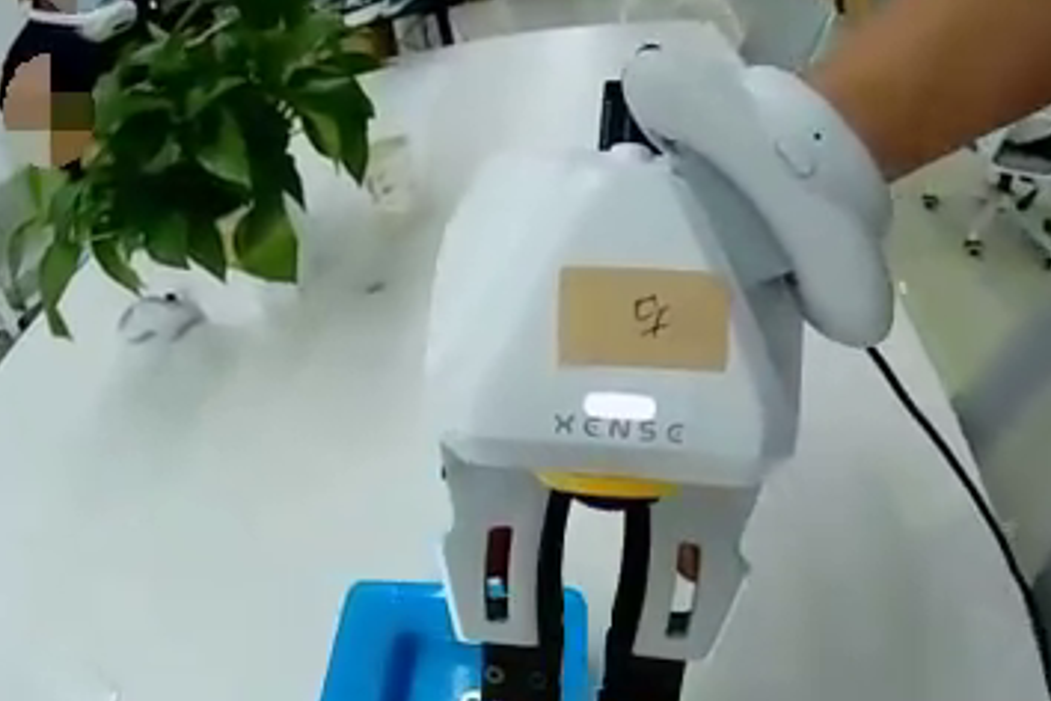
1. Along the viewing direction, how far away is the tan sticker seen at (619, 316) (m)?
~0.092 m
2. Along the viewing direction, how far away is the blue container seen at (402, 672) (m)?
~0.313 m
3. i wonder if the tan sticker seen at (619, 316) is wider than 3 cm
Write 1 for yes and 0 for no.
0
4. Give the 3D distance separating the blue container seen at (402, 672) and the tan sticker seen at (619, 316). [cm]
~28.2 cm
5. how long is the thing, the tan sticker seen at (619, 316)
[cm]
~2.5 cm
